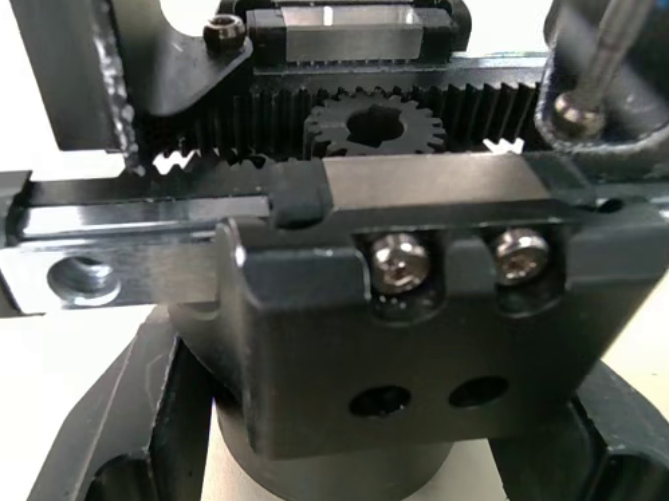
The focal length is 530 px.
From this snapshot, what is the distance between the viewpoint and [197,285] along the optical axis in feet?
0.172

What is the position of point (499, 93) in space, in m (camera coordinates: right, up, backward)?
(0.020, 0.020, -0.067)

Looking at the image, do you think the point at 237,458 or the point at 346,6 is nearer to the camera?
the point at 346,6

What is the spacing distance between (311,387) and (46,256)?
29mm

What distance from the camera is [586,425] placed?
0.206 ft

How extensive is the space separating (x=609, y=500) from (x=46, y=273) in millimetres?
67

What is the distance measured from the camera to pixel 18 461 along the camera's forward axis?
3.52 inches

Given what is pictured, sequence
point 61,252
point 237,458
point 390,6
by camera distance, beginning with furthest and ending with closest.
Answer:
point 237,458 > point 390,6 > point 61,252

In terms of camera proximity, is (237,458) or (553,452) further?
(237,458)

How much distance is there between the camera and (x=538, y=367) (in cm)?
5.5

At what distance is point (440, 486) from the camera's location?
0.094m

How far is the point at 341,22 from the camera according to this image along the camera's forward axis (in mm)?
65

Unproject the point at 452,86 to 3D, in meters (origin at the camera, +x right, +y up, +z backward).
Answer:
(0.014, 0.020, -0.066)

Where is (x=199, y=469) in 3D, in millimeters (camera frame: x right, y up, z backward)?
(-19, -31, -71)

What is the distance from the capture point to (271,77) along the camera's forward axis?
65 millimetres

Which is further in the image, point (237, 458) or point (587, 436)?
point (237, 458)

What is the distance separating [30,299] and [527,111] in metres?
0.062

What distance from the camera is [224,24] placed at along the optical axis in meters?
0.064

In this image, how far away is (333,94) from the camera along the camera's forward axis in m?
0.065

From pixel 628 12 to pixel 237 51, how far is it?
40 mm

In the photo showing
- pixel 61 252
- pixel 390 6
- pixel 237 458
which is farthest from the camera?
pixel 237 458
